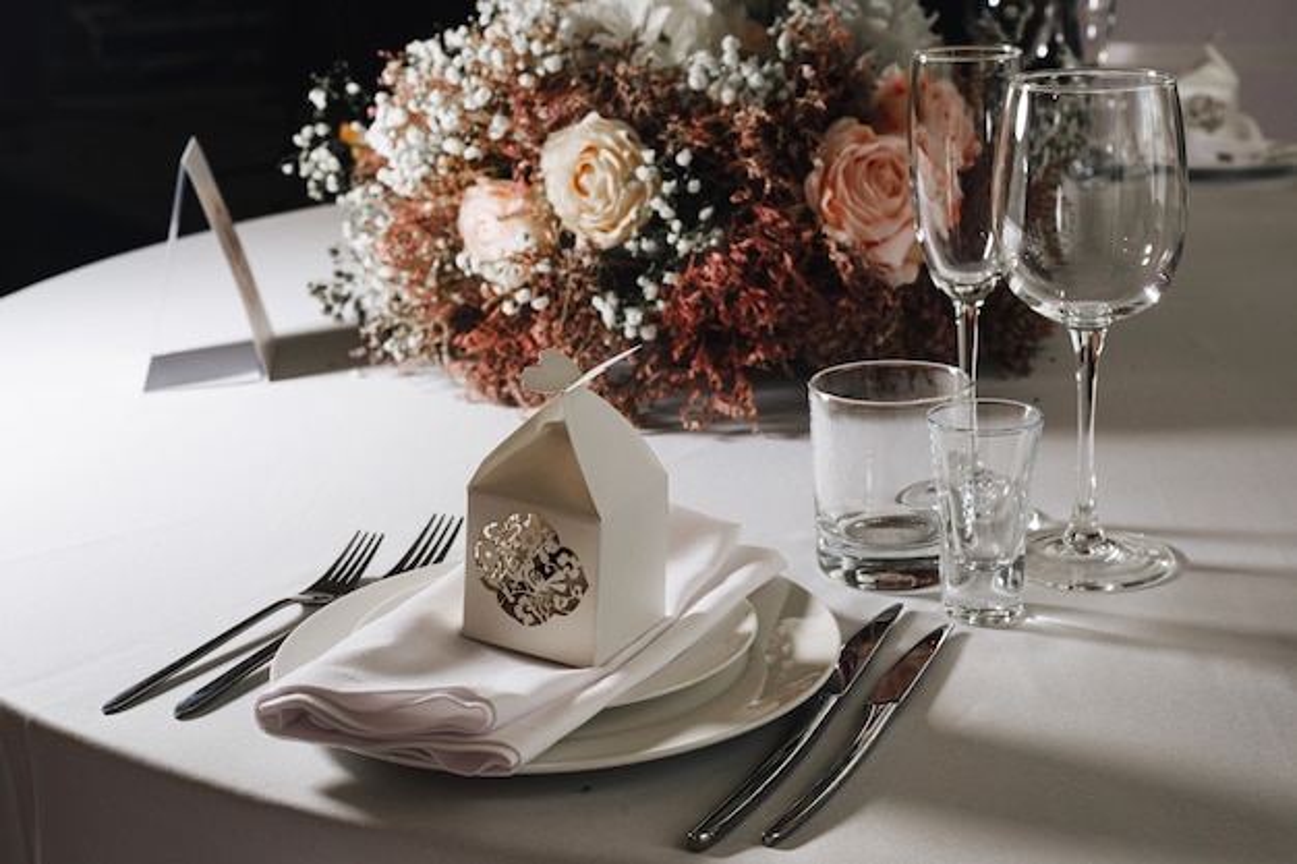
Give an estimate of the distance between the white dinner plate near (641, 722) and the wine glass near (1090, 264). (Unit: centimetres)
The wine glass near (1090, 264) lies at a distance from the white dinner plate near (641, 722) of about 30.9 cm.
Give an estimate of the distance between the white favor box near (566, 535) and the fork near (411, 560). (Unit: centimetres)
The fork near (411, 560) lies at a distance from the white favor box near (566, 535) of about 19.5 cm.
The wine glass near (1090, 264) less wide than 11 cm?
yes
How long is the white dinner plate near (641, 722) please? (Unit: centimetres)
The estimate for the length of the white dinner plate near (641, 722) is 22.3 cm.
